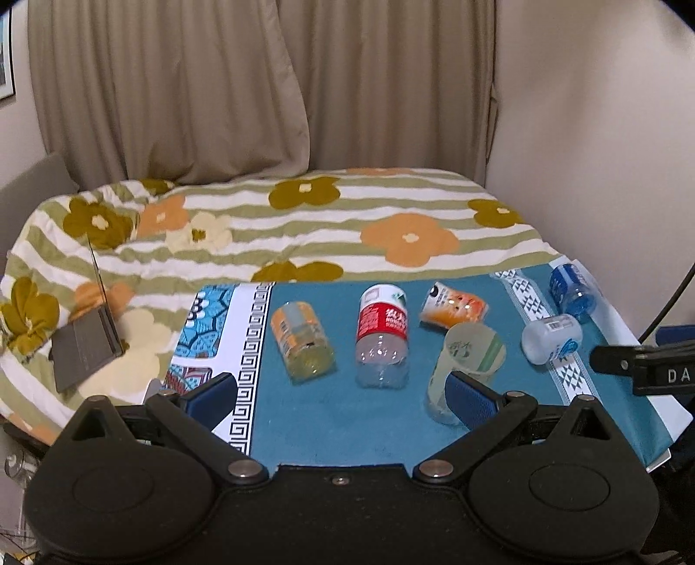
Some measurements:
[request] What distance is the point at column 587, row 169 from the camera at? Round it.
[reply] I'd estimate 78 centimeters.
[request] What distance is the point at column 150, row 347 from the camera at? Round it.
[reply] I'd estimate 64 centimeters.
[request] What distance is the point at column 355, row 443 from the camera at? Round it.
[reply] I'd estimate 32 centimeters.
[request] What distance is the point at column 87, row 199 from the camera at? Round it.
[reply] I'd estimate 96 centimeters.
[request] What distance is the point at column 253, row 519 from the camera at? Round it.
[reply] I'd estimate 5 centimeters.
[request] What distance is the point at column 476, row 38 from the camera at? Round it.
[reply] I'd estimate 102 centimeters.
